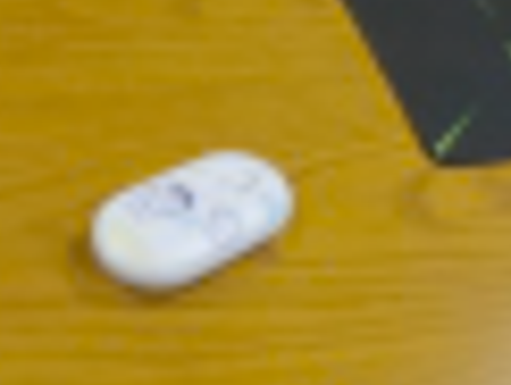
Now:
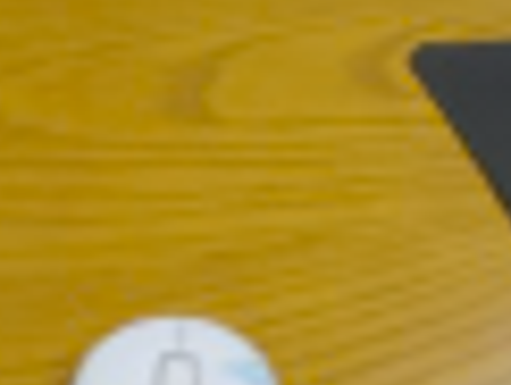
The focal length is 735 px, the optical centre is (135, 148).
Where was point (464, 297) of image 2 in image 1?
[345, 115]
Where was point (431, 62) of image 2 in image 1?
out of view
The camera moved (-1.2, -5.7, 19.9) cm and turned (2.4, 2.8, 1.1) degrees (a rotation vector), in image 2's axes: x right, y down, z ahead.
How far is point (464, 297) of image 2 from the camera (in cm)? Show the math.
Match in image 1: (345, 115)
Lens distortion: too large to triangulate
Estimated depth ≈ 24.0 cm
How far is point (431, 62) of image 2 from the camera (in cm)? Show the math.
Match in image 1: out of view, so can't triangulate
Estimated depth ≈ 34.5 cm
